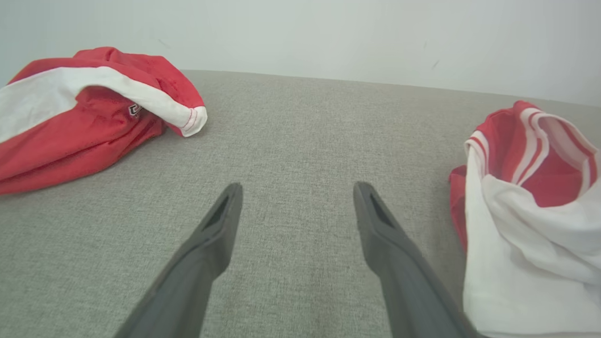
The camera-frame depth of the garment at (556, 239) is 15.1 centimetres.
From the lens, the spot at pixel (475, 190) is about 17.5 centimetres away.
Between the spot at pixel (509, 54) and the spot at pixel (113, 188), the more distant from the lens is the spot at pixel (509, 54).
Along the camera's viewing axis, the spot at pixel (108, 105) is 22.5 centimetres out.
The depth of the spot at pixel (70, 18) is 58.2 centimetres.
